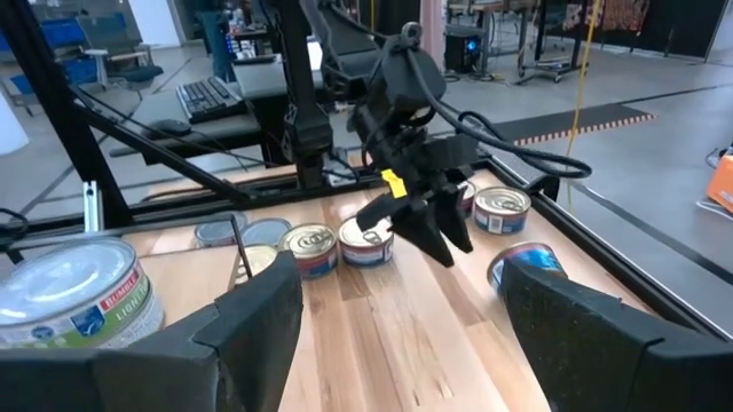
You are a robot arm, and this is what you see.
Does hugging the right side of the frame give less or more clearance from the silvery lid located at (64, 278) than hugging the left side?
More.
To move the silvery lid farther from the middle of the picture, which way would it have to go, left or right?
Left.
